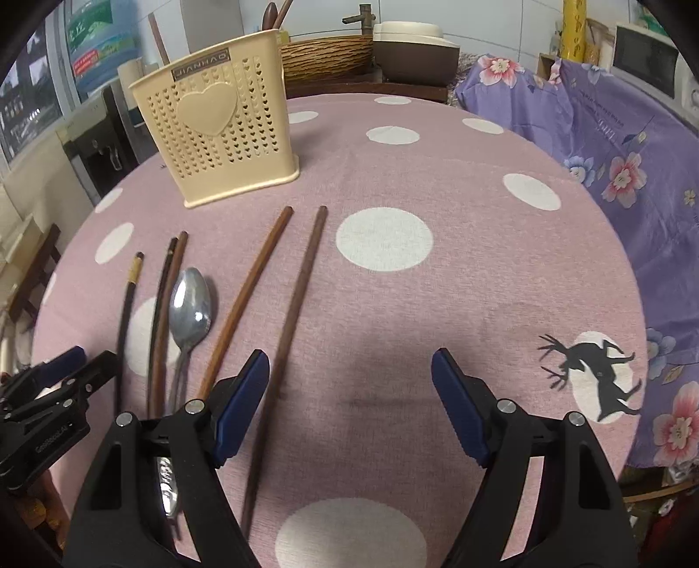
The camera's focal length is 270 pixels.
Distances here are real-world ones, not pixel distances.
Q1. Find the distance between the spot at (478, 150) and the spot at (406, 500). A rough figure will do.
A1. Roughly 360 millimetres in a straight line.

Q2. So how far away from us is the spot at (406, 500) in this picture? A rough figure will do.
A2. Close to 92 millimetres.

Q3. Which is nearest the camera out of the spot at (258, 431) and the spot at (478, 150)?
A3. That would be the spot at (258, 431).

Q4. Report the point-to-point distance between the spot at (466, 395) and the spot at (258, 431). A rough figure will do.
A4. Looks like 101 millimetres.

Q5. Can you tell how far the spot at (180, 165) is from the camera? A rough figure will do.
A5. Around 207 millimetres.

